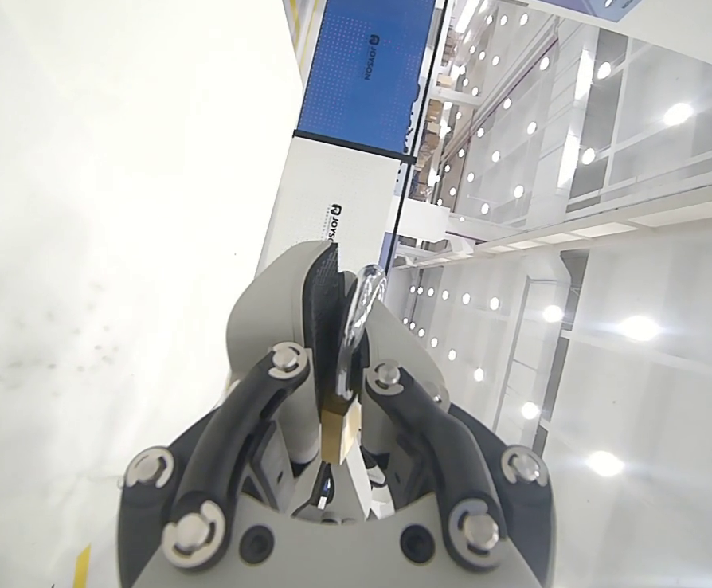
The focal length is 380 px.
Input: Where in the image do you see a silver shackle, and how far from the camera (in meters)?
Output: column 361, row 297, 0.1 meters
